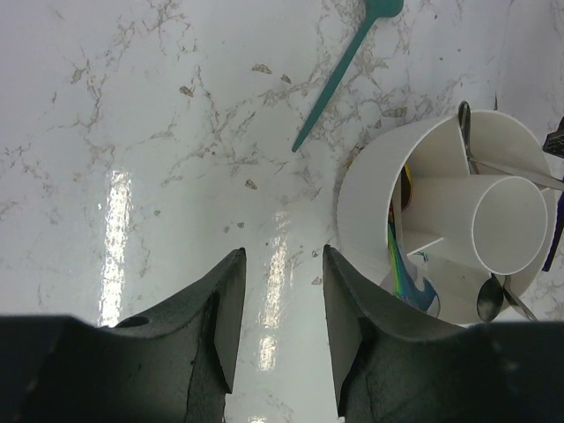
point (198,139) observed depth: 26 centimeters
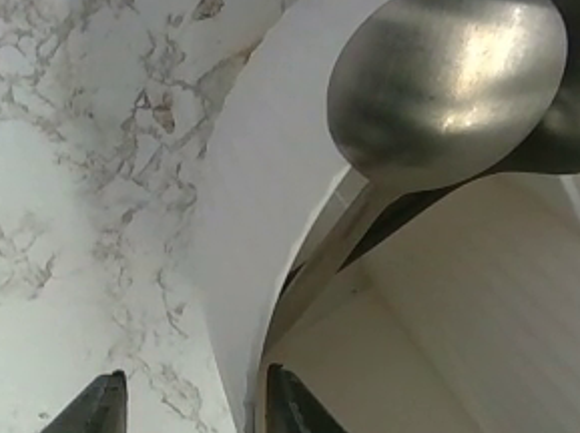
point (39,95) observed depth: 19 centimeters
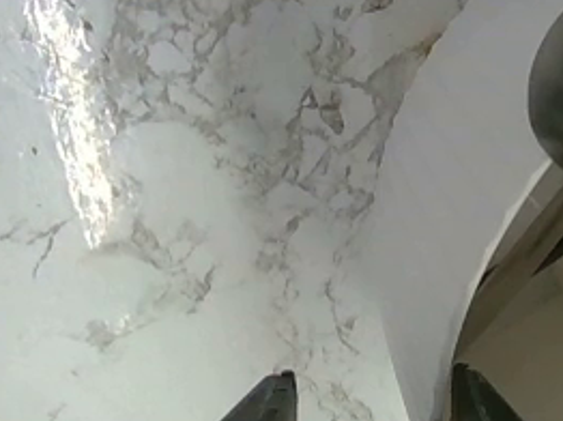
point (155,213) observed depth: 21 centimeters
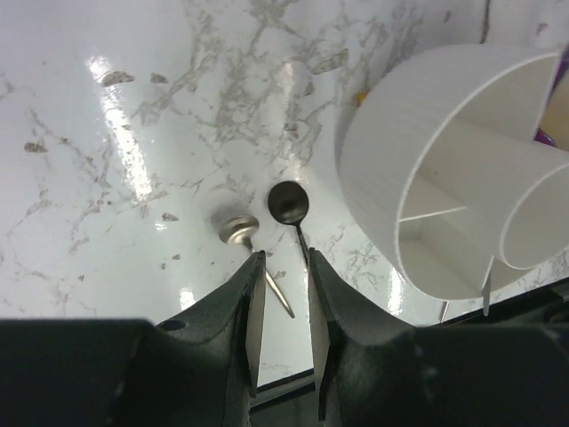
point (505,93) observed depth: 18 centimeters
